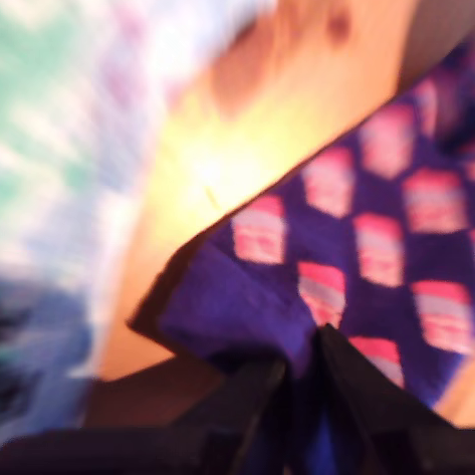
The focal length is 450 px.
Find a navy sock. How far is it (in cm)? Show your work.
Location: (384, 245)
Edges: (303, 165), (455, 369)
Span in pixels = sqrt((455 - 303)^2 + (369 - 165)^2) = 254 px
True span ≈ 7.9 cm
Depth = focal length * true span / span in pixels = 450 * 7.9 / 254 = 14.0 cm
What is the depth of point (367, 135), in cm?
15.6
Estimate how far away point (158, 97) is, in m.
0.14
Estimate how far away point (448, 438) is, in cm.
5.6
